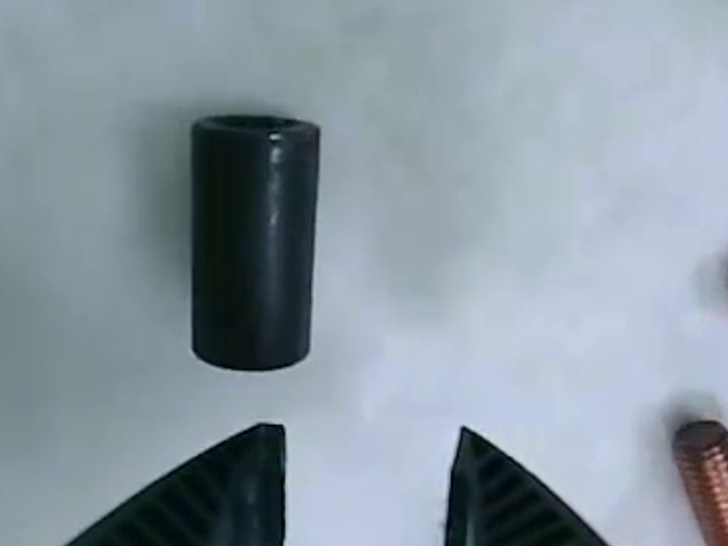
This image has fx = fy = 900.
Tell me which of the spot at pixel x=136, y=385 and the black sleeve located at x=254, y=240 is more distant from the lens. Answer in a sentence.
Seen from the camera, of the spot at pixel x=136, y=385 and the black sleeve located at x=254, y=240 the further one is the spot at pixel x=136, y=385.
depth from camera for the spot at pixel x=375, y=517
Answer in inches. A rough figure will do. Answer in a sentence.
The estimated depth of the spot at pixel x=375, y=517 from the camera is 6 inches.
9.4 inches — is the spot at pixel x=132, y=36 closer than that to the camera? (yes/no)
yes
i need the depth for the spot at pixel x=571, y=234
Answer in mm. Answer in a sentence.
Relative to the camera, the spot at pixel x=571, y=234 sits at a depth of 138 millimetres.
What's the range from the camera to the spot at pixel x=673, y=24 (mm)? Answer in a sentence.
The spot at pixel x=673, y=24 sits 131 millimetres from the camera.
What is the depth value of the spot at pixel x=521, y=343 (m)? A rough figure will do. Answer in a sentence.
From where the picture was taken, the spot at pixel x=521, y=343 is about 0.14 metres away.
